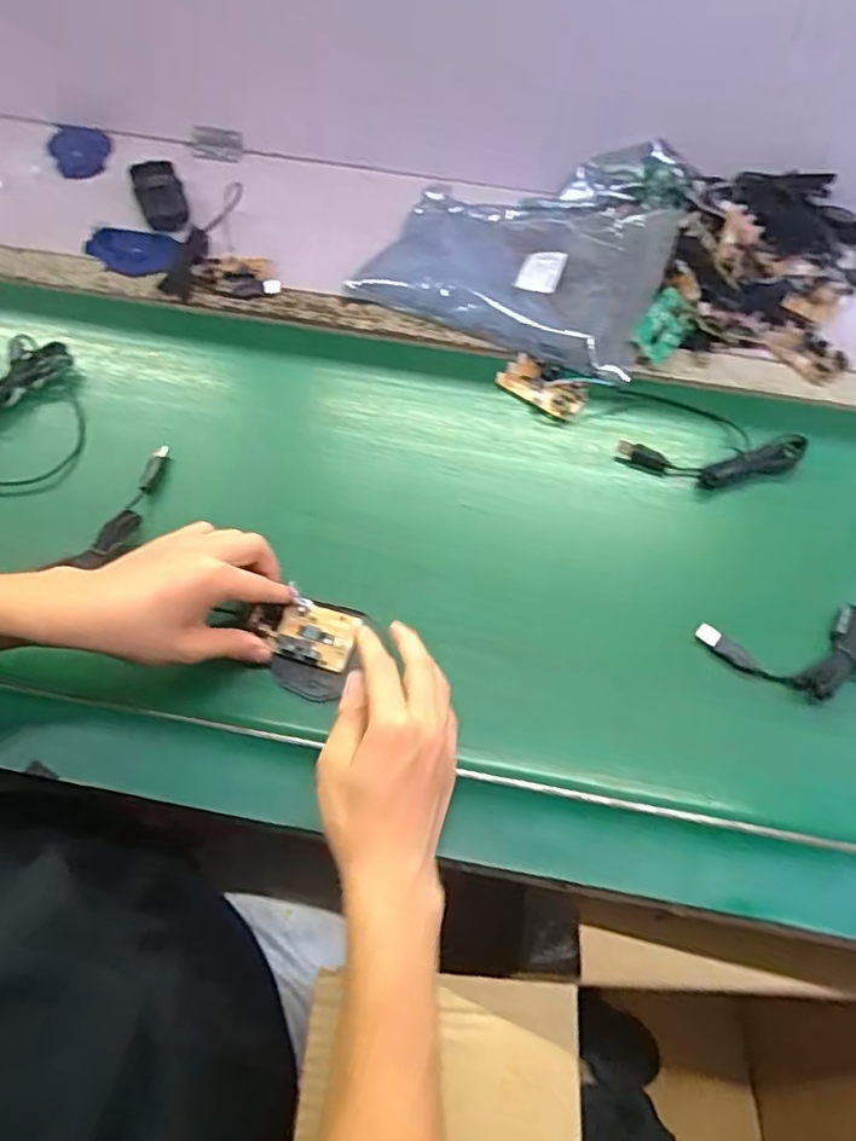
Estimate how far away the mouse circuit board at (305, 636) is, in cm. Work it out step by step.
Endpoints: (248, 616), (354, 645)
Actual span ≈ 8.2 cm
Span in pixels = √((354 - 248)² + (645 - 616)²) = 110 px
Focal length ≈ 680 px
Distance from the camera = focal length · actual span / span in pixels = 680 · 8.2 / 110 = 50.7 cm
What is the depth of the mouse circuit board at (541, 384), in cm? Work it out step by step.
Endpoints: (498, 371), (580, 412)
Actual span ≈ 8.4 cm
Span in pixels = √((580 - 498)² + (412 - 371)²) = 92 px
Distance from the camera = focal length · actual span / span in pixels = 680 · 8.4 / 92 = 62.1 cm
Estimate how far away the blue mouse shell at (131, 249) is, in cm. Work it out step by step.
Endpoints: (83, 247), (176, 257)
Actual span ≈ 10.3 cm
Span in pixels = √((176 - 83)² + (257 - 247)²) = 94 px
Distance from the camera = focal length · actual span / span in pixels = 680 · 10.3 / 94 = 74.5 cm
